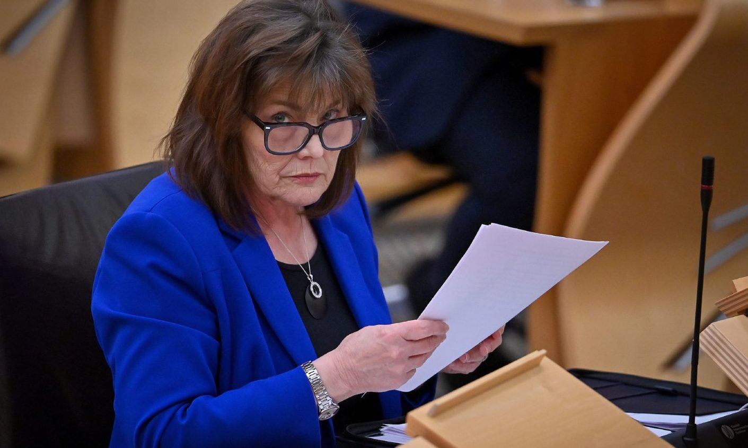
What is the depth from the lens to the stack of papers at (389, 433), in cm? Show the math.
Opposite edges: (366, 436), (409, 435)
Actual span across the line of sight: about 4.7 cm
Apparent span = sqrt((409 - 366)^2 + (436 - 435)^2) = 43 px
Focal length: about 5040 px
Depth = focal length * actual span / apparent span = 5040 * 4.7 / 43 = 550.9 cm
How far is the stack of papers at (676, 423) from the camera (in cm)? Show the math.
Opposite edges: (626, 414), (740, 411)
Actual span across the line of sight: about 12.6 cm
Apparent span = sqrt((740 - 626)^2 + (414 - 411)^2) = 114 px
Depth = focal length * actual span / apparent span = 5040 * 12.6 / 114 = 557.1 cm
